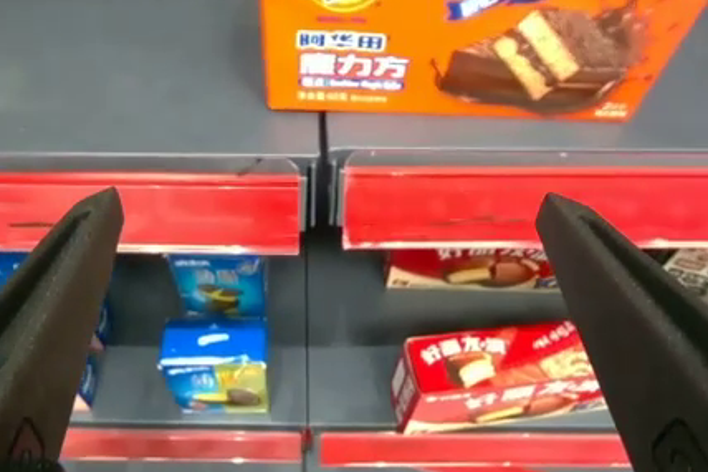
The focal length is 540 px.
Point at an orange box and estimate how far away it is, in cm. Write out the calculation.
Pixel: (480, 19)
Edge pixels: (262, 24), (693, 24)
Apparent span = 693 - 262 = 431 px
Real span: about 18.7 cm
Depth = focal length * real span / apparent span = 540 * 18.7 / 431 = 23.4 cm
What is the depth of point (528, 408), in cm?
55.8
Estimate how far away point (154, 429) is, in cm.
58.5
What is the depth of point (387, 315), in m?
0.664
